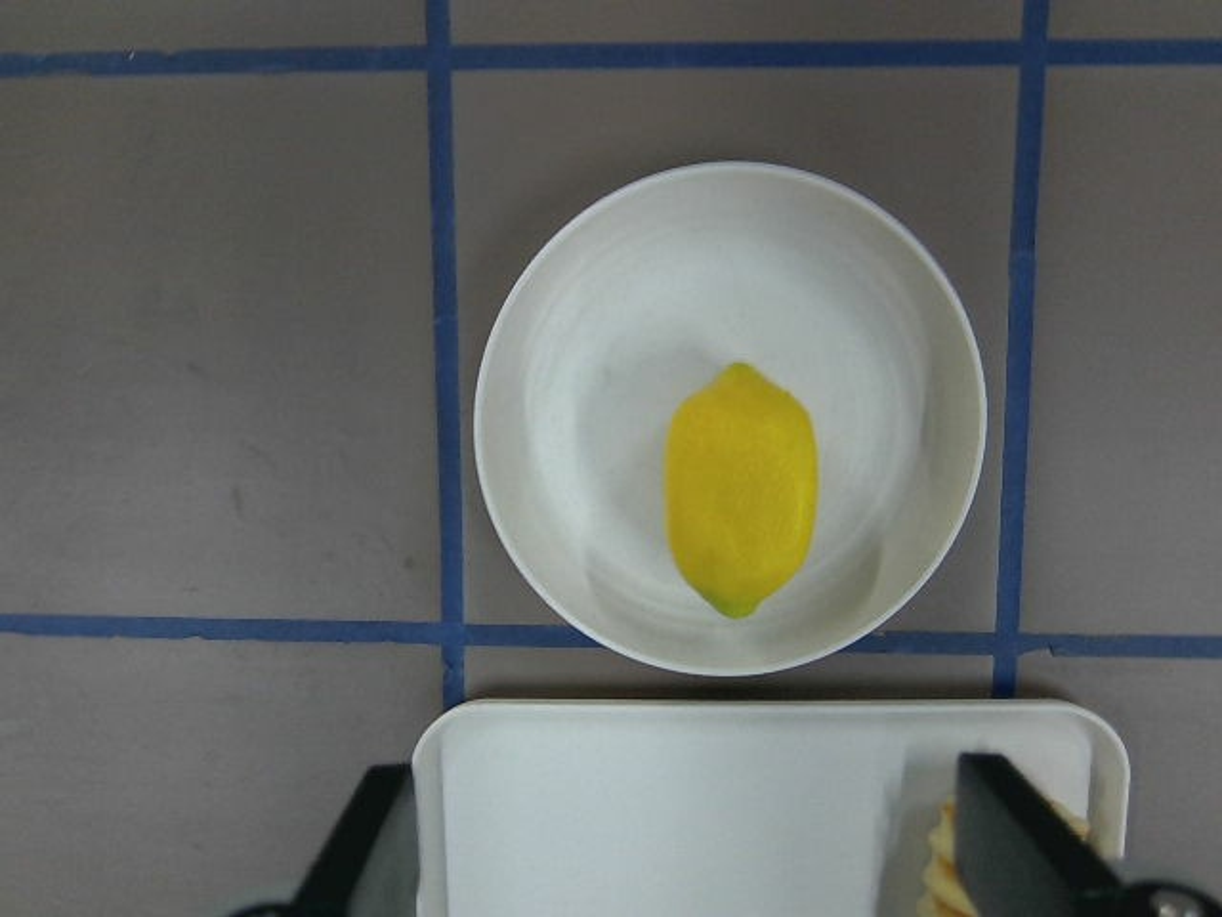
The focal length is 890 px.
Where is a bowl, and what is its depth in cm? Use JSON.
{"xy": [711, 266], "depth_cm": 36.1}
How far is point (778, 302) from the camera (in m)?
0.363
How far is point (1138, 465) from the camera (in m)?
0.369
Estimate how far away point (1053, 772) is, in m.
0.384
